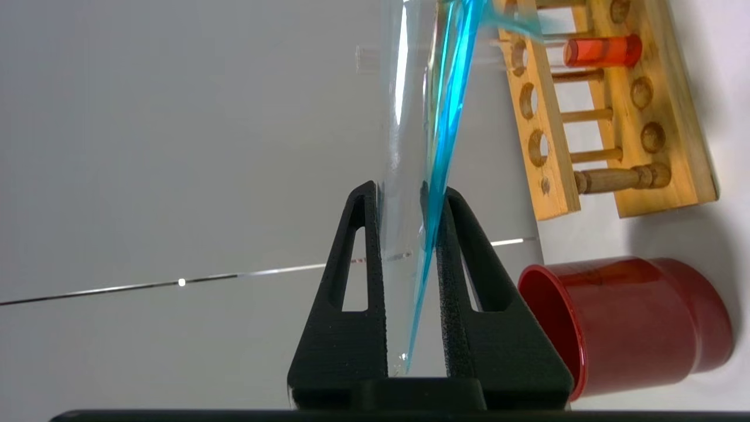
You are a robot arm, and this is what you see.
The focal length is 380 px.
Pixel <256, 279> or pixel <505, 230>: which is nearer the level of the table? It's pixel <505, 230>.
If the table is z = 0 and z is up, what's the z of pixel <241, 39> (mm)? Its height is 311 millimetres.
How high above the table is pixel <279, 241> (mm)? It's 289 millimetres up.
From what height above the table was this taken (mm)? The camera is at 200 millimetres.
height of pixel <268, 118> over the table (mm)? It's 288 millimetres up.
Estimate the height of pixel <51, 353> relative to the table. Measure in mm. Its height is 550 millimetres.
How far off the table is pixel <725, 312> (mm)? Its height is 0 millimetres.
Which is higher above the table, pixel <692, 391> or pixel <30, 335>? It's pixel <30, 335>.
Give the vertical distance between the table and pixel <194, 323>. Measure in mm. Its height is 392 millimetres.
